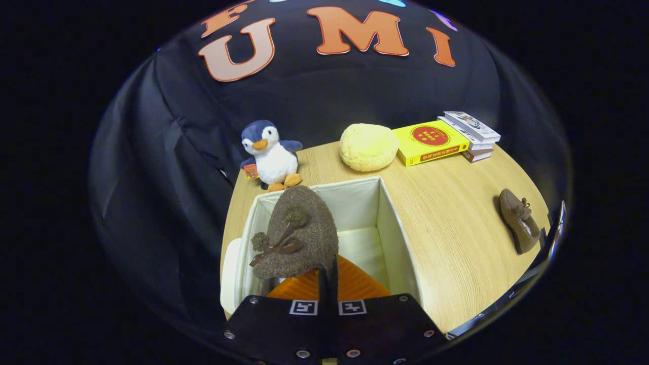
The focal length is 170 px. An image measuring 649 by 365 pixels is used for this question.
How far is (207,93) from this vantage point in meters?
0.407

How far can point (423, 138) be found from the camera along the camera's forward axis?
1.546ft

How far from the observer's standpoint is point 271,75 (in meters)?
0.422

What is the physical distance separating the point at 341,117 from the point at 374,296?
0.647 metres

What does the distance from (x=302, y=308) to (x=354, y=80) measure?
26.54 inches

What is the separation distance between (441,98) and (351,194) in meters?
0.765

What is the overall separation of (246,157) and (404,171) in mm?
672

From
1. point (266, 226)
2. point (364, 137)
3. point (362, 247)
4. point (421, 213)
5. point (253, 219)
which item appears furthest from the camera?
point (364, 137)

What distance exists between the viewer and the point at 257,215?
22.5 centimetres

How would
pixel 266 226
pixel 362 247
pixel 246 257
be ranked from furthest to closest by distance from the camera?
pixel 362 247 → pixel 266 226 → pixel 246 257

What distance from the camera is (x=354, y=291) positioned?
84 millimetres

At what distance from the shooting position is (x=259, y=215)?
22.8 cm

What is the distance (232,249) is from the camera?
1.117ft

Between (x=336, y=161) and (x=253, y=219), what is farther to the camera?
(x=336, y=161)

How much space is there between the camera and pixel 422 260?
0.264 m

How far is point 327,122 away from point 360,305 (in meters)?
0.652

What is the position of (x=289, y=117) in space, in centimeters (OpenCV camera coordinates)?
(-14.8, -31.4, 56.8)

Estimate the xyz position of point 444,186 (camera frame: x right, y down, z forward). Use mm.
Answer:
(326, -8, 385)

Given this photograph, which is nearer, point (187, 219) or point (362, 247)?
point (362, 247)

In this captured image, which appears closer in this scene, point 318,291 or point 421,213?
point 318,291

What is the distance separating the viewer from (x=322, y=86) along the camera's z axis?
1.595 ft

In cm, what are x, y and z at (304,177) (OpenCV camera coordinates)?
(-7.1, -4.1, 49.5)

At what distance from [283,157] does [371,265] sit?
35.5cm
